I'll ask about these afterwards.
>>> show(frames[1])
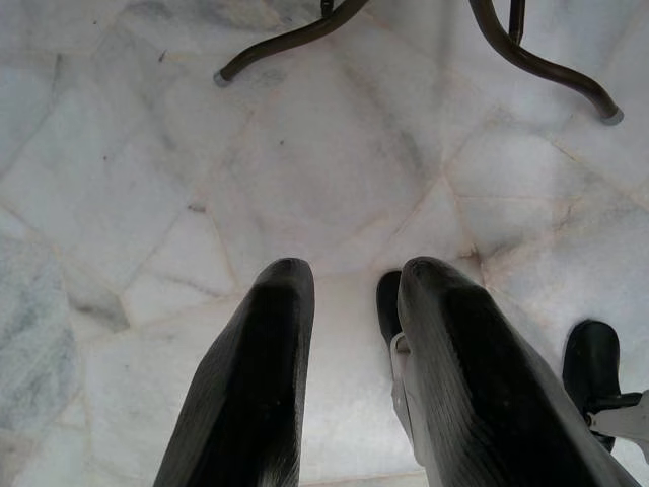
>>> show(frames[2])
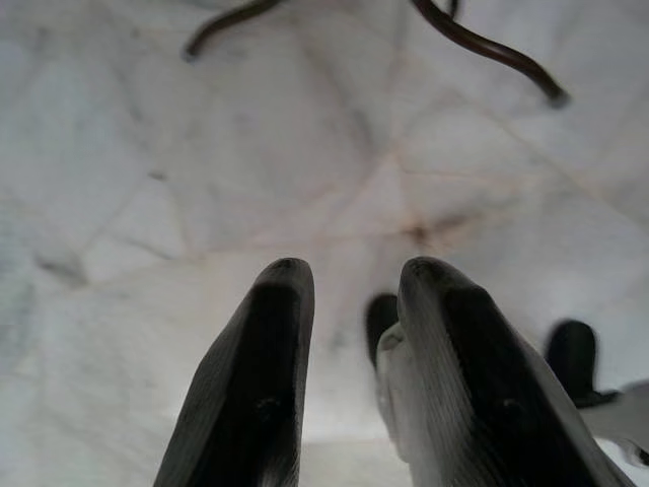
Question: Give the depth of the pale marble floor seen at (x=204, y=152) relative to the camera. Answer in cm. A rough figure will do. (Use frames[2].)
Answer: 76

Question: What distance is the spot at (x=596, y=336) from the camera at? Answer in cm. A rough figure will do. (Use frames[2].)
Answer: 61

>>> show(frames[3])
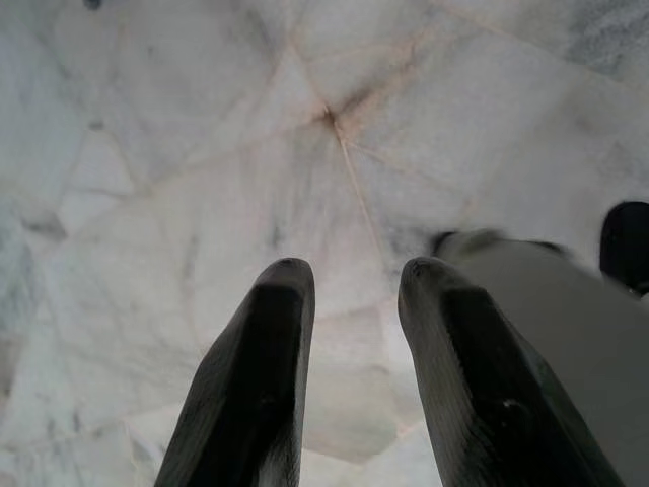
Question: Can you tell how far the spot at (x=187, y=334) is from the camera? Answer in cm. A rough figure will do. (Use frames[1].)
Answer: 70

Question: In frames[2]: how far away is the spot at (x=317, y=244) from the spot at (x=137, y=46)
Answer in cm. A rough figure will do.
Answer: 54

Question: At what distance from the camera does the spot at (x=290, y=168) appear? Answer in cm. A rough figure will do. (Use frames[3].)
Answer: 69

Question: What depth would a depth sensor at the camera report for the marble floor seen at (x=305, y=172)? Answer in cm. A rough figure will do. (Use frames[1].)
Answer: 70

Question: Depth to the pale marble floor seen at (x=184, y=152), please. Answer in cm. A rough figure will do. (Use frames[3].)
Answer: 75

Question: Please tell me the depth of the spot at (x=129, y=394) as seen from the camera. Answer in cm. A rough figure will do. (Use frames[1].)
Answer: 70

